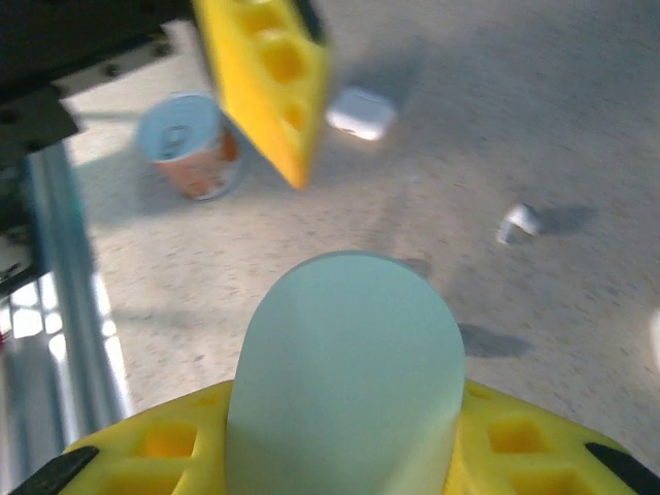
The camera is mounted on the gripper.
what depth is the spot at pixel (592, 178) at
About 30.5 cm from the camera.

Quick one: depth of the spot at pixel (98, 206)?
40.1 cm, roughly.

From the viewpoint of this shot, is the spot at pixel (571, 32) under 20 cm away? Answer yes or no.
No.

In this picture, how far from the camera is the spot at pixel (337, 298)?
About 6.9 cm from the camera.

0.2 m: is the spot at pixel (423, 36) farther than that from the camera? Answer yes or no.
Yes.

